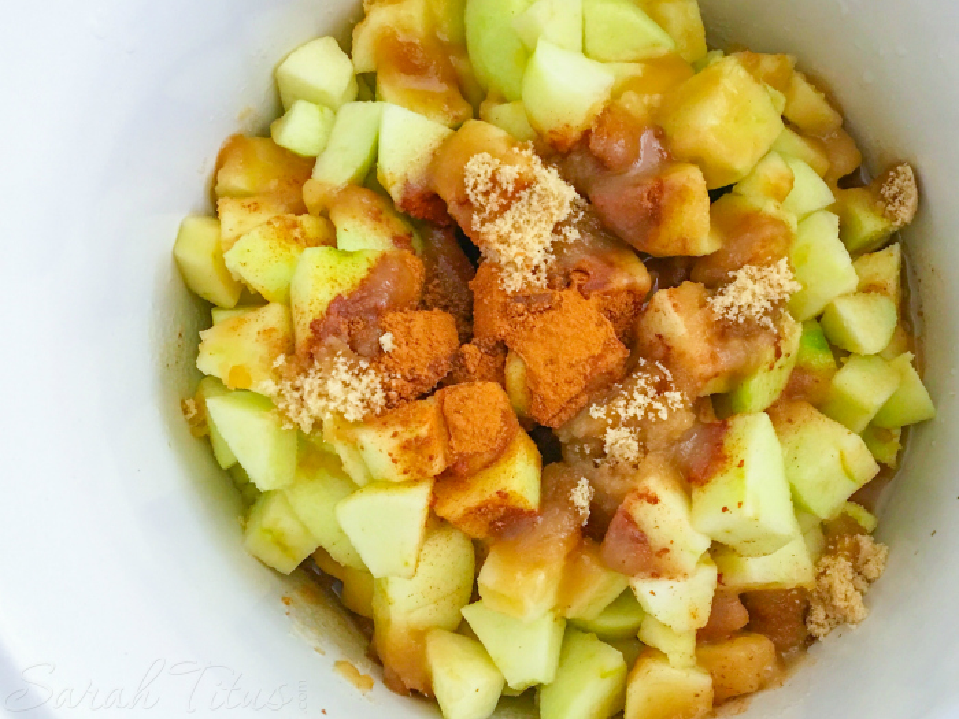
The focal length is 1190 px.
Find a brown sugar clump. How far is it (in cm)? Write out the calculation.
Pixel: (844, 584)
Edges: (815, 636), (869, 536)
Size in pixels = √((869 - 815)² + (636 - 536)²) = 114 px
Actual size ≈ 2.1 cm
Depth = focal length · actual size / size in pixels = 1190 · 2.1 / 114 = 21.9 cm
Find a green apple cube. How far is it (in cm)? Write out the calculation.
Pixel: (747, 490)
Edges: (745, 555), (750, 414)
Size in pixels = √((750 - 745)² + (555 - 414)²) = 141 px
Actual size ≈ 2.4 cm
Depth = focal length · actual size / size in pixels = 1190 · 2.4 / 141 = 20.3 cm
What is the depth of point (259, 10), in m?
0.22
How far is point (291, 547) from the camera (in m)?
0.22
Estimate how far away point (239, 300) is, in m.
0.23
